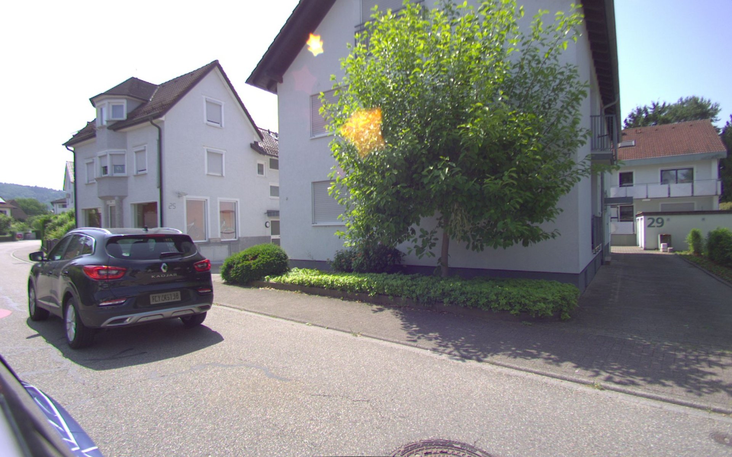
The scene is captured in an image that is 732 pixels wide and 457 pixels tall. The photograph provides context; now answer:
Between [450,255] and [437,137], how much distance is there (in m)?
4.03

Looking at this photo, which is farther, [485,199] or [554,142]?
[554,142]

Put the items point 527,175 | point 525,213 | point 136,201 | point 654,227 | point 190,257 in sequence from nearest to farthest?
point 190,257, point 527,175, point 525,213, point 136,201, point 654,227

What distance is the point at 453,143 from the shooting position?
630 centimetres

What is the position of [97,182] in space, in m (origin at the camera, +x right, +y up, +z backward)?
(-14.64, 2.42, -21.21)

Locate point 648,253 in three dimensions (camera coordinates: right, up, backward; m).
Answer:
(15.26, -1.38, -20.12)

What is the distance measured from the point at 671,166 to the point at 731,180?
32765mm

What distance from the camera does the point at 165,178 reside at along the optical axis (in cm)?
1756

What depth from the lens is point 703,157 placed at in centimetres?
2833

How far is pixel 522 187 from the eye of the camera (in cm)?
616

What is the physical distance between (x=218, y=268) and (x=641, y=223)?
30.8 meters

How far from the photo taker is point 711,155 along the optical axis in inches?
1102

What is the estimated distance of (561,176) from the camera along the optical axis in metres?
6.62

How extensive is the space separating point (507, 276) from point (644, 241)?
2596cm

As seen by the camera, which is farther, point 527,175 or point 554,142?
point 554,142

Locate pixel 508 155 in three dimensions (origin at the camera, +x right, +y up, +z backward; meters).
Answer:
(2.30, 1.08, -5.90)

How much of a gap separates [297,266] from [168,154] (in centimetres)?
965

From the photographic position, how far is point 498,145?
6.00 metres

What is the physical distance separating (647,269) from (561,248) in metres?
7.50

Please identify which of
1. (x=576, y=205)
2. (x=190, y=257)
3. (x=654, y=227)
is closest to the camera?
(x=190, y=257)

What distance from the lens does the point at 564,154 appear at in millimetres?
7157

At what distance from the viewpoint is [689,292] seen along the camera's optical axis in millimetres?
8529

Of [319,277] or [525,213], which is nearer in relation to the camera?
[525,213]
